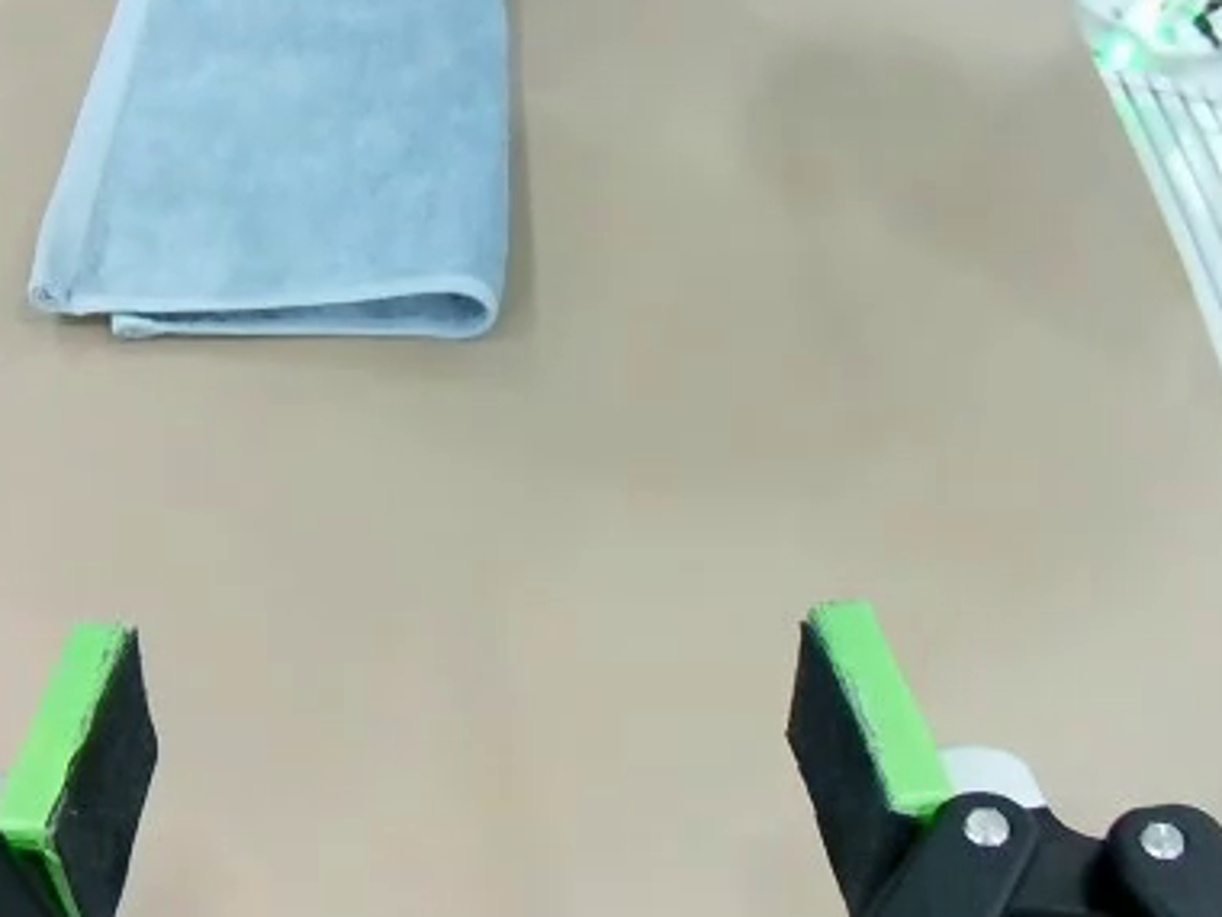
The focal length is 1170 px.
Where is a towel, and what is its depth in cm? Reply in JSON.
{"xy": [291, 139], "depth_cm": 48.2}
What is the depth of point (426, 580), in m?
0.385
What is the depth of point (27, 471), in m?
0.395
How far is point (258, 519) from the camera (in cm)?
39.2
